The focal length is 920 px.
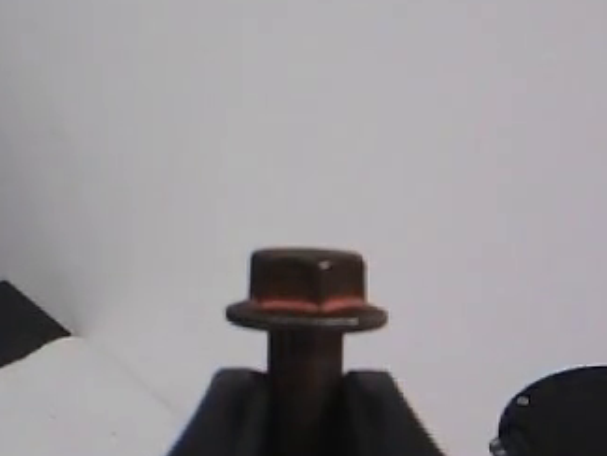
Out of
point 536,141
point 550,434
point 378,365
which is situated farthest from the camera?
point 378,365

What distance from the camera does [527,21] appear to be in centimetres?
58.0

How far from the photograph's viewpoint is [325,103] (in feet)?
2.101

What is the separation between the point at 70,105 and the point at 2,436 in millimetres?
250

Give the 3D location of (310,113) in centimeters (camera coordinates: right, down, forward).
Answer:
(0.5, -8.1, 64.6)

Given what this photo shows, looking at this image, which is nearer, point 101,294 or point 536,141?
point 536,141

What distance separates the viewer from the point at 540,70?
58.4 centimetres

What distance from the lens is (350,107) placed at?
0.635 metres

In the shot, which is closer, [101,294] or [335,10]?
[335,10]

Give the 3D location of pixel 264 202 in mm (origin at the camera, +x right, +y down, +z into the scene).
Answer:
(-29, -19, 672)

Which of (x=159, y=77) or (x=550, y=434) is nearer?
(x=550, y=434)

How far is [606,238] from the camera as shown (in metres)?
0.598

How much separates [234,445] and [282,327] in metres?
0.016

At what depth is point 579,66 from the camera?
0.575 m

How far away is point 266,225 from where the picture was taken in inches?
26.59

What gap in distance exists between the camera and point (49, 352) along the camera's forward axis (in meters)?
0.734

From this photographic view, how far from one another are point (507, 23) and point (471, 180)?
10.6 cm

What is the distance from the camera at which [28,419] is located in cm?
64.5

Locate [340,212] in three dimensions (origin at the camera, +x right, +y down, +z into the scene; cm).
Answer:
(2.6, -1.1, 65.4)

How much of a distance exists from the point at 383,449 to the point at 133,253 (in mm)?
638

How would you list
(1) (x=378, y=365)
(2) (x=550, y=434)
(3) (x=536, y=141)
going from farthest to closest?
(1) (x=378, y=365) → (3) (x=536, y=141) → (2) (x=550, y=434)

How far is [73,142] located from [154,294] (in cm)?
13.4

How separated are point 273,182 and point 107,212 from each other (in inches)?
5.60
